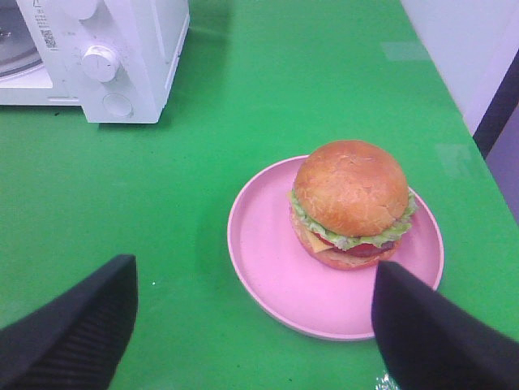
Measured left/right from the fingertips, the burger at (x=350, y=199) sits 7.6 centimeters to the right.
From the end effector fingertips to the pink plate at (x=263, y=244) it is 28.1 centimeters.
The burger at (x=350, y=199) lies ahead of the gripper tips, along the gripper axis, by 19.3 centimeters.
